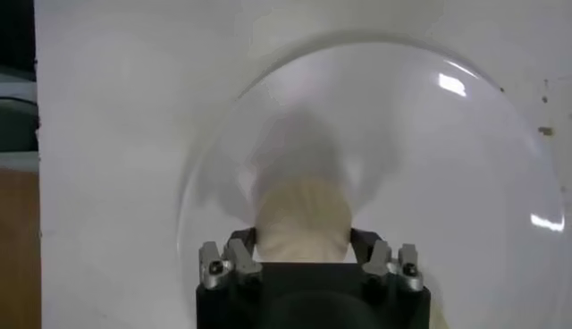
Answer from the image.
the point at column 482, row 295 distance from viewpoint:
25.5 centimeters
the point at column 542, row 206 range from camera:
24.0 centimeters
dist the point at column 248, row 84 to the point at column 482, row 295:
27.3 centimeters
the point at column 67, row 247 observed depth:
23.2 centimeters
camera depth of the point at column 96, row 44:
23.7 centimeters
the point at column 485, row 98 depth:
23.2 centimeters
